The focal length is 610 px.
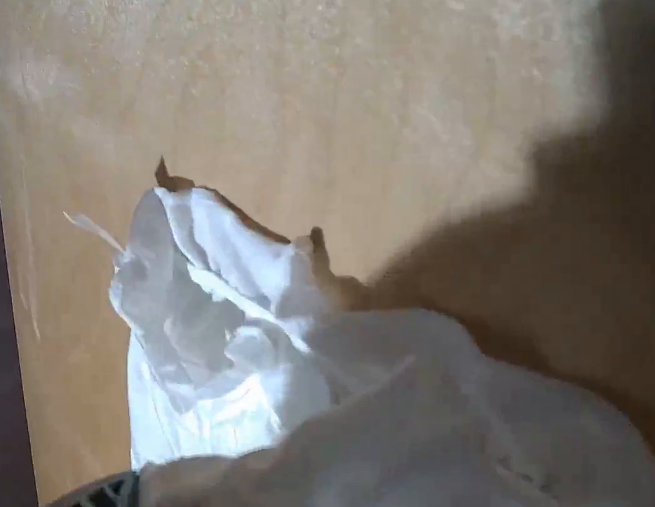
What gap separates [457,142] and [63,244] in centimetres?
21.1

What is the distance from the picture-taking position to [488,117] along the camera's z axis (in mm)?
102

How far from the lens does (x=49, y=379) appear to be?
0.379 m

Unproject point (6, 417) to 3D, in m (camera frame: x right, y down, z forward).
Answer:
(-0.750, 0.394, 1.308)

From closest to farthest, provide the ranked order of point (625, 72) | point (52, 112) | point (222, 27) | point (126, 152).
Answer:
point (625, 72) < point (222, 27) < point (126, 152) < point (52, 112)

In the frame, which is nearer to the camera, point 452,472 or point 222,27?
point 452,472

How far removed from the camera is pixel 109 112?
0.190 meters

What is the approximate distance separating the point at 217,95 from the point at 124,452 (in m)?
0.221

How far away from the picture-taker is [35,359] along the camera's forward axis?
39.1 centimetres

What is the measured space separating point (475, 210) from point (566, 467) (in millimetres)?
43

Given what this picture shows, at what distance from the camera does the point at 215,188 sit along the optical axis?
0.529ft

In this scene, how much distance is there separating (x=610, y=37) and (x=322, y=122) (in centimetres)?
5.7

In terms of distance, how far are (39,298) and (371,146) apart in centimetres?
27.2

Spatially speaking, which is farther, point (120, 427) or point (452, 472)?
point (120, 427)

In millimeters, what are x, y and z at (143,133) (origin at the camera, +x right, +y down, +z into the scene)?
(-53, -37, 179)

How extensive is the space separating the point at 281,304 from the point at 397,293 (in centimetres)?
3.2

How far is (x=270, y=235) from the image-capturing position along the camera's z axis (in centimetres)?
15.0

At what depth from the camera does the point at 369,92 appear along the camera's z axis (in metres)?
0.116

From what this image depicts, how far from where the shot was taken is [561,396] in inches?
4.08

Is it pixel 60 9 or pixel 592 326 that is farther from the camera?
pixel 60 9

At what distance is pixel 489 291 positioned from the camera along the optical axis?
11.2cm

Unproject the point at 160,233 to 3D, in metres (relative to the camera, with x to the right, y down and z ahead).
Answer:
(-0.048, -0.007, 0.181)

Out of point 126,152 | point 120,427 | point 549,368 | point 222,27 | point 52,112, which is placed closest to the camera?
point 549,368
